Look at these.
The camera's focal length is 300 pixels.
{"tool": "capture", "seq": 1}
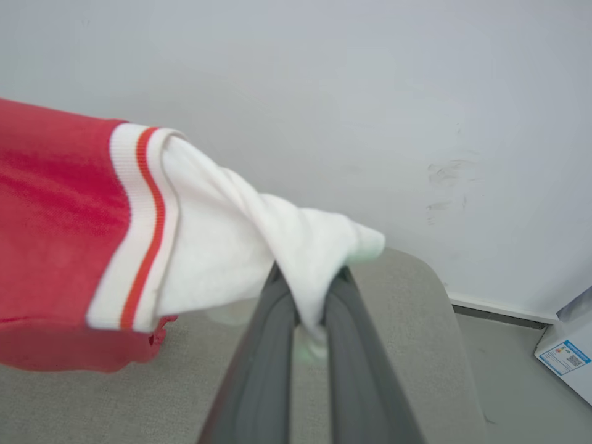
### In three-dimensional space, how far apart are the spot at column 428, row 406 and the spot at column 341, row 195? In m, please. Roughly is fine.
0.43

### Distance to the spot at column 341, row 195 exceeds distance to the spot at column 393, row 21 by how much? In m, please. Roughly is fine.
0.23

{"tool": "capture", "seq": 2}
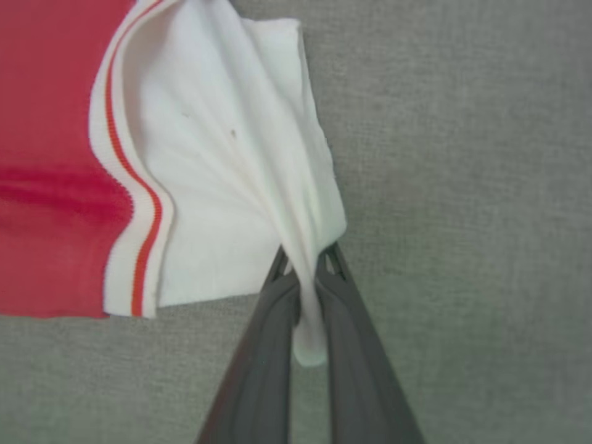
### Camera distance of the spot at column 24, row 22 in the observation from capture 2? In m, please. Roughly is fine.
0.13

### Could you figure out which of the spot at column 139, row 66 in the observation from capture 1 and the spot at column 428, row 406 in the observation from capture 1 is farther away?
spot at column 139, row 66 in the observation from capture 1

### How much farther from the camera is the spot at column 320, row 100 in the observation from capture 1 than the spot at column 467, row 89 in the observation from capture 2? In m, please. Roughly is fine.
0.42

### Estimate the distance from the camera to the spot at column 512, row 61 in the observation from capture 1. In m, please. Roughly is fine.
0.46

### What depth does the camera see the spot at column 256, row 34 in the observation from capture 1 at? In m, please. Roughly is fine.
0.49

